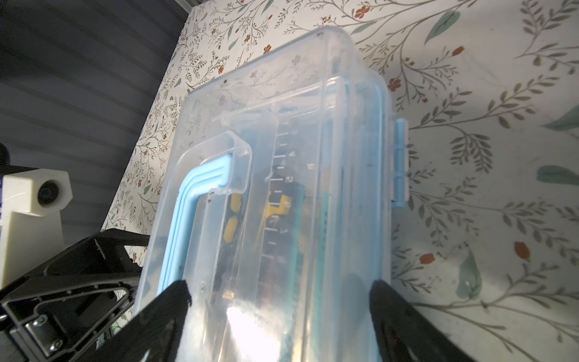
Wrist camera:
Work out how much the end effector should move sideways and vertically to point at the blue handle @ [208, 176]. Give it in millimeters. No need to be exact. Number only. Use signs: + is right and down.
-51, -20

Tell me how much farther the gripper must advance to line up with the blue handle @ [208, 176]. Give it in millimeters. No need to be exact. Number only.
73

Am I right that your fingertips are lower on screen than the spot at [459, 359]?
no

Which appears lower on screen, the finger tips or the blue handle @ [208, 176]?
the finger tips

